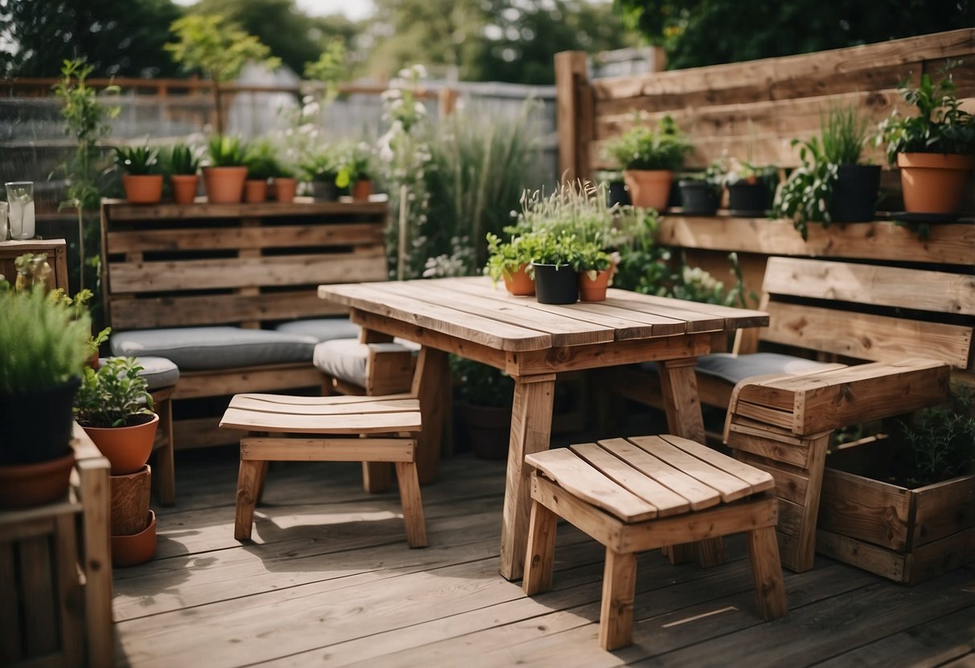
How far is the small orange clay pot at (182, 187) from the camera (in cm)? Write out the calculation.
Edges: (184, 174), (184, 204)
Real size ≈ 14.2 cm
Size in the image = 204 - 174 = 30 px
Focal length ≈ 940 px
Depth = focal length × real size / size in the image = 940 × 14.2 / 30 = 444.9 cm
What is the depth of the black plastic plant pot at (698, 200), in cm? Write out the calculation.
Edges: (680, 195), (721, 195)
Real size ≈ 20.1 cm
Size in the image = 721 - 680 = 41 px
Depth = focal length × real size / size in the image = 940 × 20.1 / 41 = 460.8 cm
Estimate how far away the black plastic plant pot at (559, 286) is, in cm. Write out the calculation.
Edges: (535, 284), (579, 284)
Real size ≈ 15.9 cm
Size in the image = 579 - 535 = 44 px
Depth = focal length × real size / size in the image = 940 × 15.9 / 44 = 339.7 cm
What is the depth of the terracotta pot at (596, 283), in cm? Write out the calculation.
Edges: (596, 270), (596, 302)
Real size ≈ 11.6 cm
Size in the image = 302 - 270 = 32 px
Depth = focal length × real size / size in the image = 940 × 11.6 / 32 = 340.8 cm
